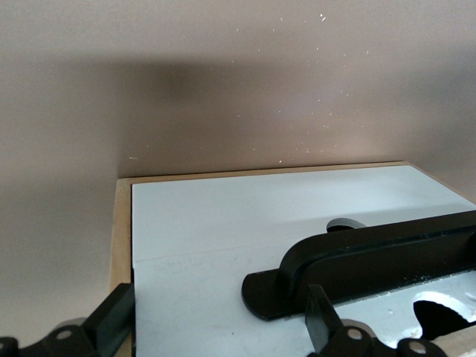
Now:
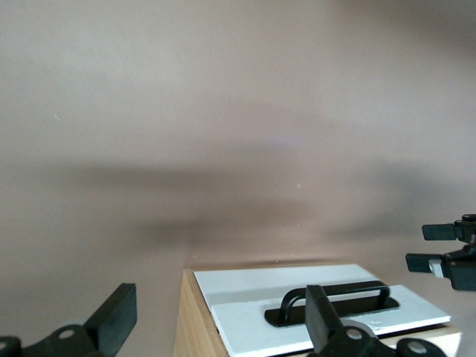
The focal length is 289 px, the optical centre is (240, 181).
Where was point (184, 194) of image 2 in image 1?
[79, 31]
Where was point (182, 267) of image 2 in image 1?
[116, 174]
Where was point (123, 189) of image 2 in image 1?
out of view
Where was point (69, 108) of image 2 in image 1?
out of view
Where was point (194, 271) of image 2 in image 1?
[133, 183]
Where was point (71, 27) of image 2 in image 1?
out of view
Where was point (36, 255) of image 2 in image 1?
out of view
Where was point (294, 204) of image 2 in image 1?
[312, 56]
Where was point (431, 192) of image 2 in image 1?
out of view
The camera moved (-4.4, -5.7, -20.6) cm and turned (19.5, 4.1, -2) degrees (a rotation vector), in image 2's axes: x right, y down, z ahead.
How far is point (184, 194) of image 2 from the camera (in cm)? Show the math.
Same point in image 1: (79, 31)
Lens distortion: small
Corrected for the turn = (79, 31) rotated by (-19.5, -4.1, 2) degrees = (74, 132)
Shift in x = 74 - 184 = -110 px
Pixels from centre = 74 - 240 = -166 px
Depth = (focal length * move right - pixels from centre * move ahead) / shift = (289 * (-4.4) - (-166) * (-20.6)) / (-110) = (-1271.6 - 3419.6) / (-110) = -4691.2 / (-110) = 42.6 cm
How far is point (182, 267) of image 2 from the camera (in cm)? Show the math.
Same point in image 1: (116, 174)
Lens distortion: small
Corrected for the turn = (116, 174) rotated by (-19.5, -4.1, 2) degrees = (82, 272)
Shift in x = 82 - 182 = -100 px
Pixels from centre = 82 - 240 = -158 px
Depth = (focal length * move right - pixels from centre * move ahead) / shift = (289 * (-4.4) - (-158) * (-20.6)) / (-100) = (-1271.6 - 3254.8) / (-100) = -4526.4 / (-100) = 45.3 cm
